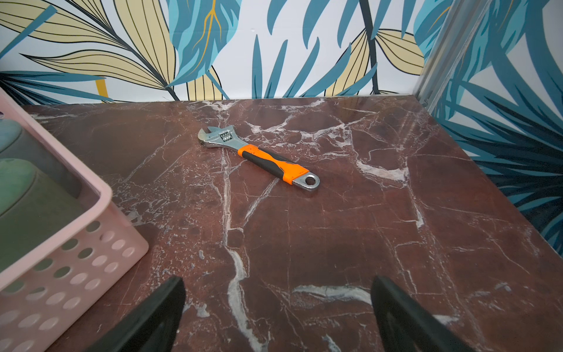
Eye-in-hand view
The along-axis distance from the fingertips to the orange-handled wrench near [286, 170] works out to 16.1 centimetres.
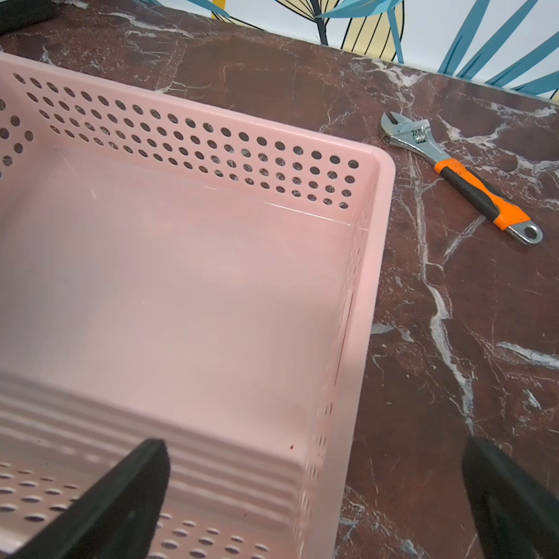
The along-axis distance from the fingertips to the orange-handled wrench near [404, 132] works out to 31.1 centimetres.
